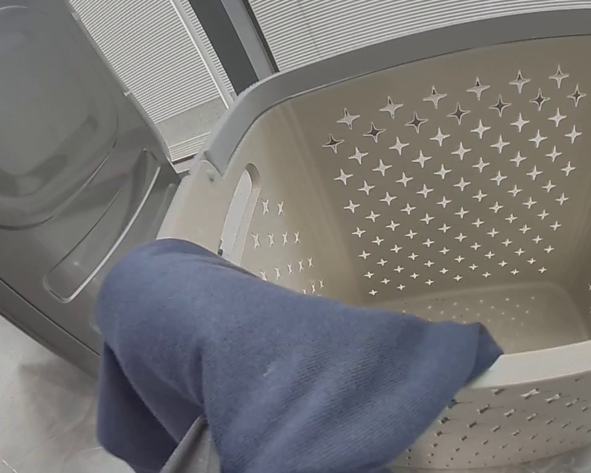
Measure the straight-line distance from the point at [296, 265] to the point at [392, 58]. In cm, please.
Roughly 20.5 cm in a straight line.
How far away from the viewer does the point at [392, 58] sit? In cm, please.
It's about 25.1 cm away.
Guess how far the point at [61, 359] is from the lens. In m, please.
About 0.312 m.
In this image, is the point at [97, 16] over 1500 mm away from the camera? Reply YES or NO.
NO
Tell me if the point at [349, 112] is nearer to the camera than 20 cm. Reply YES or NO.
NO
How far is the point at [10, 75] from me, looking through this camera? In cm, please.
Around 25.9 cm.
